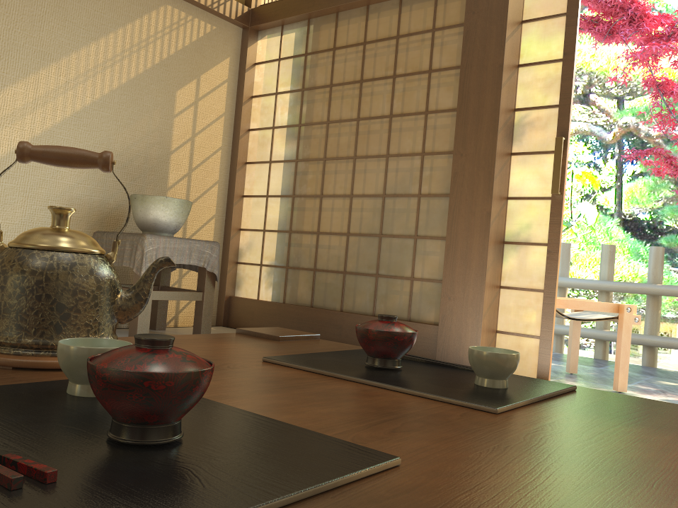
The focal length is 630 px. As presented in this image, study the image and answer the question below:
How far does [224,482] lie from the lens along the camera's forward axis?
0.43m

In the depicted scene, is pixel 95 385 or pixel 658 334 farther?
pixel 658 334

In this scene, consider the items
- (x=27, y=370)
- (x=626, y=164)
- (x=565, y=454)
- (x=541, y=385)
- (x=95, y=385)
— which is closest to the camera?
(x=95, y=385)

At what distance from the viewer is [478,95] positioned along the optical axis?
11.3 ft

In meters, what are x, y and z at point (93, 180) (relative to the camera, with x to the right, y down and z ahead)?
(-1.50, -0.45, 3.83)

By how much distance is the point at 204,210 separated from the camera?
4.52 meters

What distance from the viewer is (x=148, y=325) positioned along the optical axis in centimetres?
343

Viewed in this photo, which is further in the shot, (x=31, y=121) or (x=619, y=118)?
(x=619, y=118)

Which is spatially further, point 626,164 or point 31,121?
point 626,164

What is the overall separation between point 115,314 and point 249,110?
4014 millimetres

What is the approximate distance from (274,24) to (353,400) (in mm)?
4254

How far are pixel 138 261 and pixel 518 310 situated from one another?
2.08m

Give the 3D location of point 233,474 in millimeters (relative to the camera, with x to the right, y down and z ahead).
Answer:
(-75, 156, 442)

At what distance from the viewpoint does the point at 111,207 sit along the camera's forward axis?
394 centimetres

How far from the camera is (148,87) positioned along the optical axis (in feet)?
13.4

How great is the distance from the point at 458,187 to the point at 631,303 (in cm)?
620

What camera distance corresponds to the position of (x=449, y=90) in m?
3.68

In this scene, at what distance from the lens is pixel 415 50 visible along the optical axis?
385 centimetres

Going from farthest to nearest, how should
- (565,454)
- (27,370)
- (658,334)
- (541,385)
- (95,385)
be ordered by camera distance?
(658,334)
(541,385)
(27,370)
(565,454)
(95,385)

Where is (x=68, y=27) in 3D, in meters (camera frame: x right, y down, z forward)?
(-1.58, -1.32, 3.66)

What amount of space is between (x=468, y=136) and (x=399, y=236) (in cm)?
73

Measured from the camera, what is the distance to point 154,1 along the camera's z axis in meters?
4.10

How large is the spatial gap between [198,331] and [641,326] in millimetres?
6914
